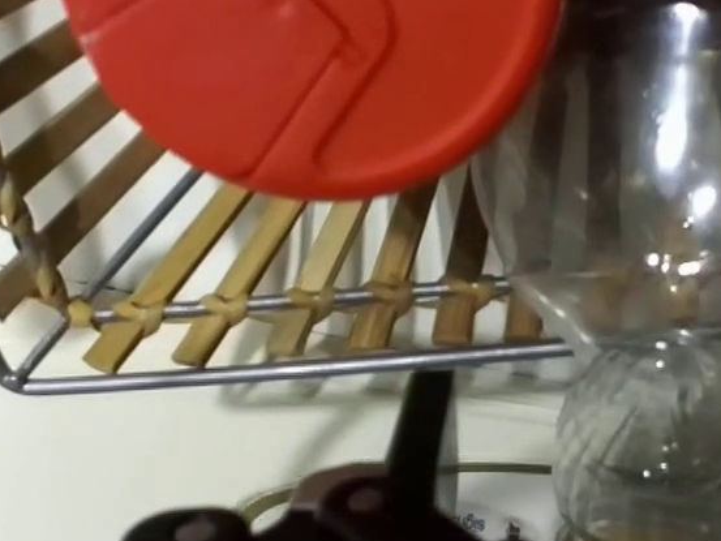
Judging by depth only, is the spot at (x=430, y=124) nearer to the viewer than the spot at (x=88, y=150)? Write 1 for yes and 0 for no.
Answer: 1
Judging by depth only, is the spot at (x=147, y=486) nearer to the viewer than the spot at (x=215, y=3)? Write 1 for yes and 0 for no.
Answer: 0
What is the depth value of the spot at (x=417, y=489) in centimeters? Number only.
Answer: 12.3
